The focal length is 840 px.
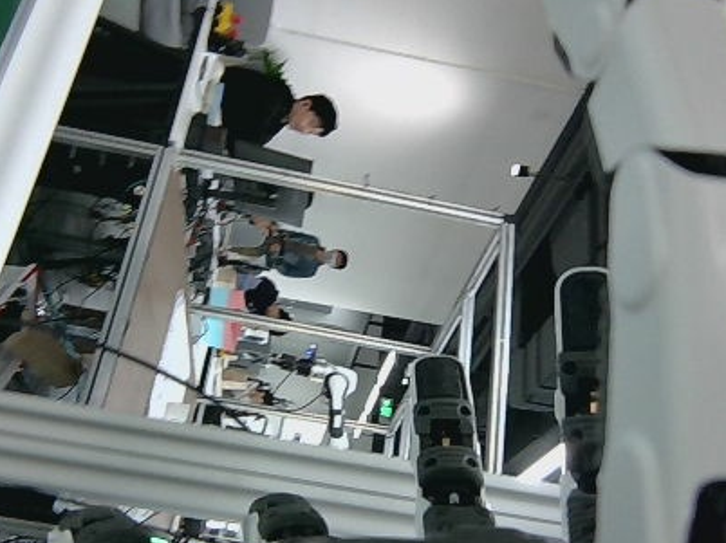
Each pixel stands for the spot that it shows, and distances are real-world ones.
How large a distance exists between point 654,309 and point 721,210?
0.014 m

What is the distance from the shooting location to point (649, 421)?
97 mm

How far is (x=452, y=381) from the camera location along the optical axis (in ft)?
0.841

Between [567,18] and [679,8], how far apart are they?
0.055ft

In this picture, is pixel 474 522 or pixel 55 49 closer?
pixel 474 522

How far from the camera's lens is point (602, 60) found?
0.397 ft

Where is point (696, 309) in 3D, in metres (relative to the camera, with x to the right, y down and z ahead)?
(0.039, 0.004, 0.097)

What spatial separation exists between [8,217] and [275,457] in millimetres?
945

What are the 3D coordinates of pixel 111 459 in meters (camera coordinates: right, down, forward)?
(-0.177, 0.132, 0.586)

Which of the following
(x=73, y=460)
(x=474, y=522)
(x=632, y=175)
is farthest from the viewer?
(x=73, y=460)

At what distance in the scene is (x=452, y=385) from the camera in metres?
0.254

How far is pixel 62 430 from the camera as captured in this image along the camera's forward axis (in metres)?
0.589

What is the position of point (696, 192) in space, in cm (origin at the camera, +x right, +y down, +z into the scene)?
(4.1, -1.0, 10.2)

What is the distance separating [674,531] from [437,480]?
0.135 metres

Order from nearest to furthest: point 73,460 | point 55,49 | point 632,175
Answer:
point 632,175 → point 73,460 → point 55,49

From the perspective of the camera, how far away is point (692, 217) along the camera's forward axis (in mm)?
101

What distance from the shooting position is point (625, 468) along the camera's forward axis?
0.098 m

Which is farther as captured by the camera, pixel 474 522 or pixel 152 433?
pixel 152 433

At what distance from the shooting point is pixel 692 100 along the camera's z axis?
0.112m

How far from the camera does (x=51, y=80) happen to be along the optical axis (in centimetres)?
149.4

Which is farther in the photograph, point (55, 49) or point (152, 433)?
point (55, 49)

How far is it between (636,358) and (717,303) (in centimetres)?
1.1

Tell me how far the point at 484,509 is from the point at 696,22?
0.479 feet
